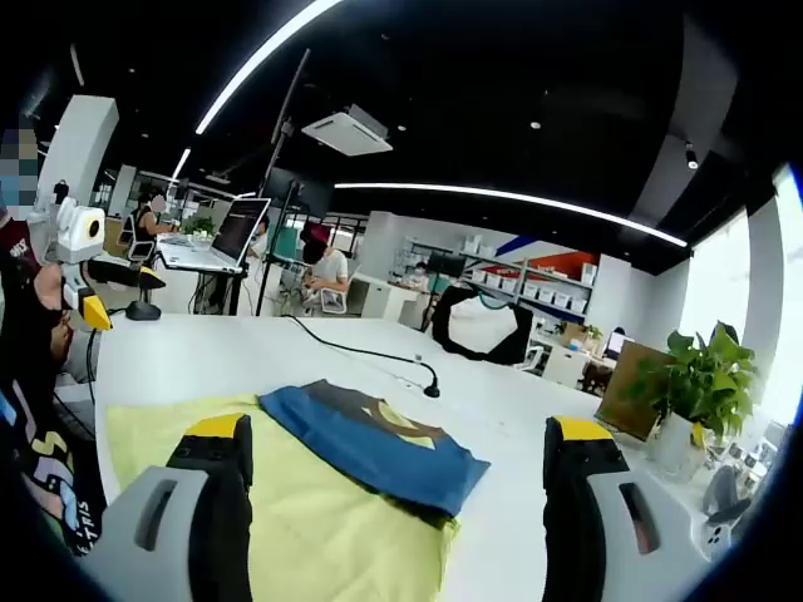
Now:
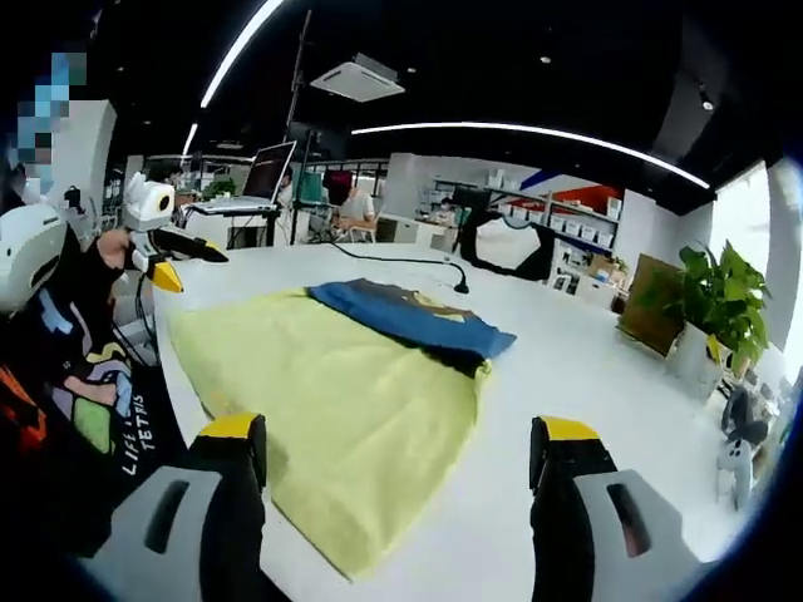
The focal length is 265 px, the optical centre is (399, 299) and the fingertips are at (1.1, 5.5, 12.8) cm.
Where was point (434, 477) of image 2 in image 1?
out of view
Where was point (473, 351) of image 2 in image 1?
[441, 508]
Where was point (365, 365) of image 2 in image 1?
[320, 519]
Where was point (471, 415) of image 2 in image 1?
[435, 582]
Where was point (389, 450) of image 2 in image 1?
out of view
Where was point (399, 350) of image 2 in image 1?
[358, 497]
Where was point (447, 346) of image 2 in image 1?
[412, 499]
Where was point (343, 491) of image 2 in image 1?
out of view
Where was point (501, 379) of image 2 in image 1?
[471, 528]
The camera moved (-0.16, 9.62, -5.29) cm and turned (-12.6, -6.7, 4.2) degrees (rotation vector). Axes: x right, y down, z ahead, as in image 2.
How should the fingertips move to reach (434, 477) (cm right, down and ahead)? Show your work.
Match in image 1: out of view, so can't triangulate
Estimated depth: about 15.4 cm
Right of the camera: about 2.5 cm
Down from the camera: about 12.5 cm
From the fingertips = (right, down, depth) - fingertips = (2.5, 12.5, 15.4) - (1.1, 5.5, 12.8) = (1.4, 7.0, 2.6) cm
Is that point where the fingertips would close? no
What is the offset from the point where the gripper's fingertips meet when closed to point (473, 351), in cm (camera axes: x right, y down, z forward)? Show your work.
Match in image 1: (441, 508)
Lens distortion: too large to triangulate
Estimated depth: about 28.5 cm
Right of the camera: about 8.4 cm
Down from the camera: about 5.9 cm
From the fingertips = (right, down, depth) - fingertips = (8.4, 5.9, 28.5) - (1.1, 5.5, 12.8) = (7.3, 0.4, 15.7) cm
Is that point where the fingertips would close? no
